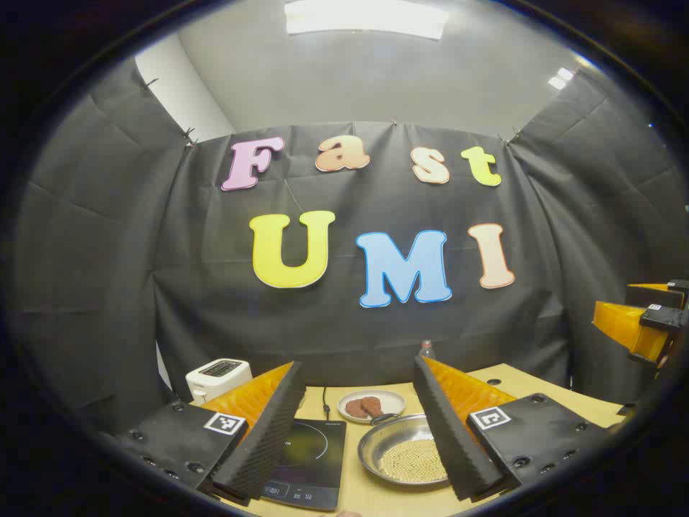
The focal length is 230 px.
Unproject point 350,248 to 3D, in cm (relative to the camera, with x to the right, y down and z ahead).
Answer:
(2.4, -4.4, 91.1)

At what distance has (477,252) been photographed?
0.899 metres

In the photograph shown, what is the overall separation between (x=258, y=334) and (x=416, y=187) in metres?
0.994

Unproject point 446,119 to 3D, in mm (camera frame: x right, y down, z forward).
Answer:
(1214, -1915, 2086)

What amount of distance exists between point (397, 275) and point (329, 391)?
1.923 ft

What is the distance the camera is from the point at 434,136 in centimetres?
105.5

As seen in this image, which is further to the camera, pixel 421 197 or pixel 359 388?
pixel 421 197

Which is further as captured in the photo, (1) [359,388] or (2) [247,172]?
(2) [247,172]

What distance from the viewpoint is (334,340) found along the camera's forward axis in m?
0.825

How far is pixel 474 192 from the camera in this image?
3.183 ft

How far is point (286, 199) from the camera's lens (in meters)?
0.962

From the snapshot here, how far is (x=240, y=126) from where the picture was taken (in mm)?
2311

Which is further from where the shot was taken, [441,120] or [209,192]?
[441,120]

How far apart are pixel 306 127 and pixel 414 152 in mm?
626

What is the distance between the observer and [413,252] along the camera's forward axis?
905 mm

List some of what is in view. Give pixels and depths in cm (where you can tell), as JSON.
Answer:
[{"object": "dark handle", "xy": [384, 416], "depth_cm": 49.5}, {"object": "black induction cooktop", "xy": [304, 463]}, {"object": "steel pot", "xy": [405, 452]}]

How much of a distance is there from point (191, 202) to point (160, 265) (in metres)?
0.387

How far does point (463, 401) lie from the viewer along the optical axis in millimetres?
80
